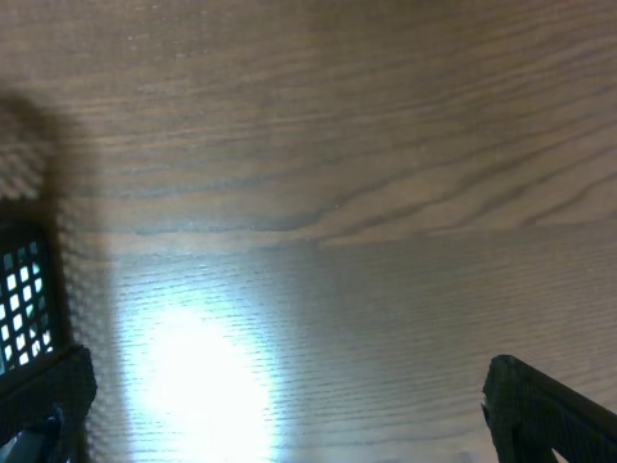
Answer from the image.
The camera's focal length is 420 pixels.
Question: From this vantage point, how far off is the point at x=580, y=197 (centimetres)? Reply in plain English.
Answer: Close to 30 centimetres.

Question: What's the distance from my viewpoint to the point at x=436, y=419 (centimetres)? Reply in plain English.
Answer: Close to 33 centimetres.

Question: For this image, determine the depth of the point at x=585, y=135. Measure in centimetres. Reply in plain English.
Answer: Maybe 29 centimetres.

